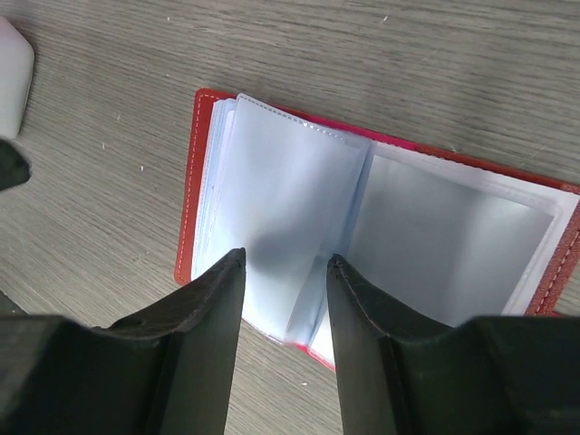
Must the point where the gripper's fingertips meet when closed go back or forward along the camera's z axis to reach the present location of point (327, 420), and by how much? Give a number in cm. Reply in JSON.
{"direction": "forward", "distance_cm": 2.1}

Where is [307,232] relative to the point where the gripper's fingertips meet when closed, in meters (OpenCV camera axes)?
(0.009, -0.012, -0.009)

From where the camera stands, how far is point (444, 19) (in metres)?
0.117

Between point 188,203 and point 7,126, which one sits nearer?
point 188,203

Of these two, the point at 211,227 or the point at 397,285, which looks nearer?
the point at 397,285

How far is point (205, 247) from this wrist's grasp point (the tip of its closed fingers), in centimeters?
4.5

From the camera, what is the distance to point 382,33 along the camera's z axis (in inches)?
4.99

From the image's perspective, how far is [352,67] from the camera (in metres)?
0.134

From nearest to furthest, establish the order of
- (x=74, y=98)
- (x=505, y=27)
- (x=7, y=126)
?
(x=505, y=27) → (x=74, y=98) → (x=7, y=126)

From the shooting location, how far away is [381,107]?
0.432 ft

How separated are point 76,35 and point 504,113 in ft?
0.739

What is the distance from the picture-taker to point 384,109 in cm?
13.1

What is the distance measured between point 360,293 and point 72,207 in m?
0.219

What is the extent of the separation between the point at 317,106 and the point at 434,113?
0.147 feet

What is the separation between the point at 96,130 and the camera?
0.211m

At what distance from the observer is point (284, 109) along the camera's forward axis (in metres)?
0.150

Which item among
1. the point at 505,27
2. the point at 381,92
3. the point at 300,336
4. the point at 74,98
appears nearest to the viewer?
the point at 505,27

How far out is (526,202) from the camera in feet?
0.377

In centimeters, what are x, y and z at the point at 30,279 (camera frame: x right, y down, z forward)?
(-21.3, 5.1, 28.6)

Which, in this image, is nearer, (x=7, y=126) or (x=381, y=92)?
(x=381, y=92)

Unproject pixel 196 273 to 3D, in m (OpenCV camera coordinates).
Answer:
(-0.049, 0.029, 0.183)

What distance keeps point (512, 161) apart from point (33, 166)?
0.291 meters

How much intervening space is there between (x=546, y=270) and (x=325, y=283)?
7.7 cm

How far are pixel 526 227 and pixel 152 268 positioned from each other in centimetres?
18.8

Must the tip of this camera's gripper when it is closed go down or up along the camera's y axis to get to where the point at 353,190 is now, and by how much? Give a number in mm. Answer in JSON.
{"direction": "up", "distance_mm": 28}

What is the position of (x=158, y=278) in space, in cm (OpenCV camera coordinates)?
(-7.9, 3.6, 21.0)

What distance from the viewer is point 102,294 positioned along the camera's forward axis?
0.787ft
